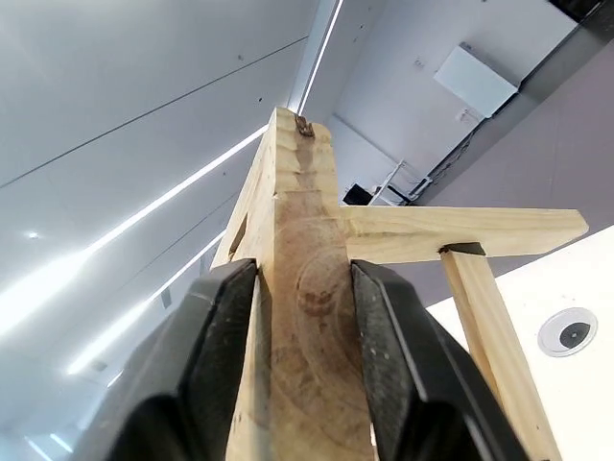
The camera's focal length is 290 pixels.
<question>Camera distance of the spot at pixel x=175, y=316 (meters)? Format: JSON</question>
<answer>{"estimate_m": 0.065}</answer>
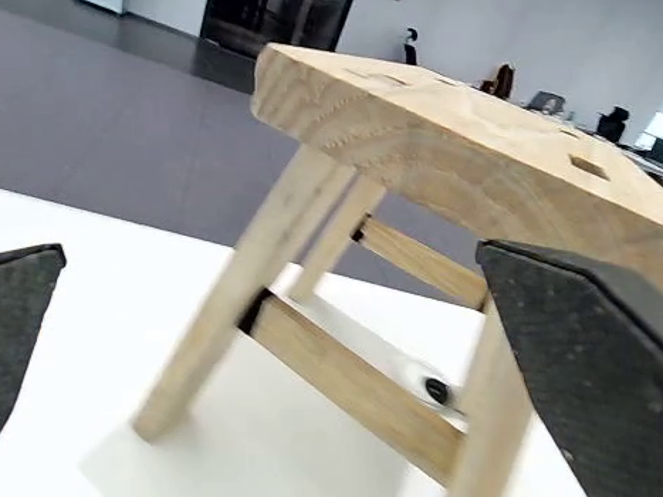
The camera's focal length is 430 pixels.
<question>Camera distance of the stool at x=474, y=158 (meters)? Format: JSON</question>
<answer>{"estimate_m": 0.148}</answer>
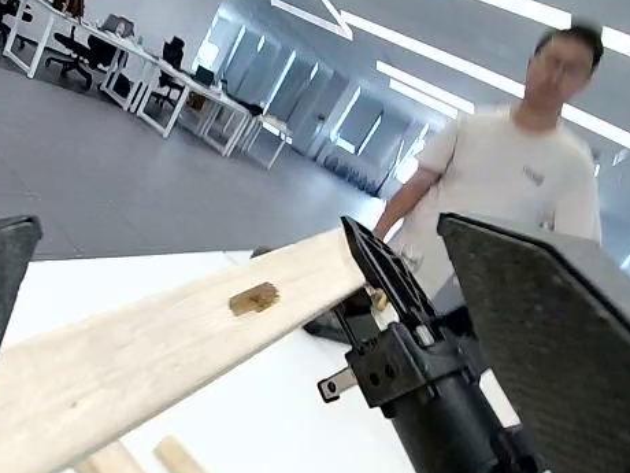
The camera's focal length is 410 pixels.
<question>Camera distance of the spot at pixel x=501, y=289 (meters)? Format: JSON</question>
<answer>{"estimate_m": 0.078}</answer>
